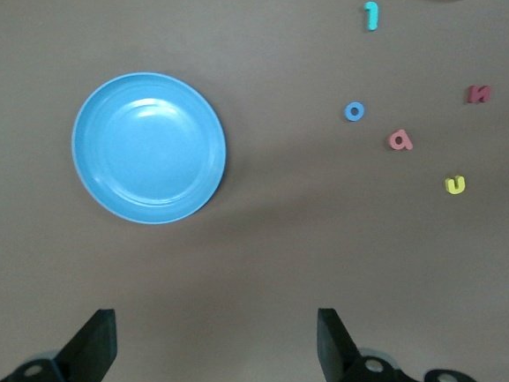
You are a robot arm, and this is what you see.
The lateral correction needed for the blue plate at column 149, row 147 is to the left.
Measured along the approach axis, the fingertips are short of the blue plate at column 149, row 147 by 0.303m.
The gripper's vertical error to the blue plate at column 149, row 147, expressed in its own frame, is 0.088m up.
